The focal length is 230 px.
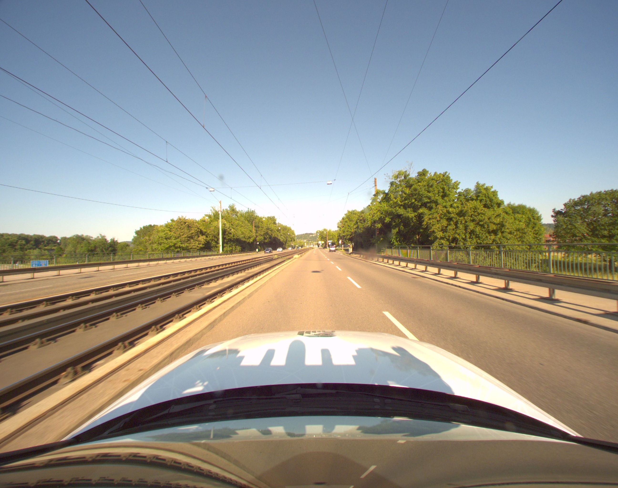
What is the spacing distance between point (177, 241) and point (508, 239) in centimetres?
4572

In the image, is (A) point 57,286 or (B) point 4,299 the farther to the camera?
(A) point 57,286

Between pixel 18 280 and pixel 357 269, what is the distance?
1954cm

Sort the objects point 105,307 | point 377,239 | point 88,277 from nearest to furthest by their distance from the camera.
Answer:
point 105,307 < point 88,277 < point 377,239

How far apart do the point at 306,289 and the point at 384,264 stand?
1120 cm

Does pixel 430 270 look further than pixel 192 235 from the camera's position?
No

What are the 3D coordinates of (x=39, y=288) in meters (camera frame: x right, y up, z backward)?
(-11.92, -1.96, -10.08)

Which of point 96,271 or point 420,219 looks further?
point 420,219

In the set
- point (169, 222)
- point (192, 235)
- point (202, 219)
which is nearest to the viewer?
point (192, 235)

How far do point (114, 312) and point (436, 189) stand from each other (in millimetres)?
28635

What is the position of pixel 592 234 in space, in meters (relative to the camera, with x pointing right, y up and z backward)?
(50.80, 1.39, -42.08)

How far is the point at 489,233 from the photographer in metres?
21.0

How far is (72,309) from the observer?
506 cm

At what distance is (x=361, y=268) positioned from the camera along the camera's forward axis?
1559cm

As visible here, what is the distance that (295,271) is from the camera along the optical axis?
525 inches

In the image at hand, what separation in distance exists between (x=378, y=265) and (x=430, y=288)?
9523 mm

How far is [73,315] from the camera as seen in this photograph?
4936 millimetres

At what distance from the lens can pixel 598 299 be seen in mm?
5615

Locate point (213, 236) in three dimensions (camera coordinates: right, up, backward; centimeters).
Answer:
(-2191, 145, -5071)

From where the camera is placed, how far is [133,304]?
5713 mm

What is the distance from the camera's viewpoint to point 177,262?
1097 inches

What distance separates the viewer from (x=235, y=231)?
59.7m

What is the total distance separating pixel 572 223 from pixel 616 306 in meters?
55.7
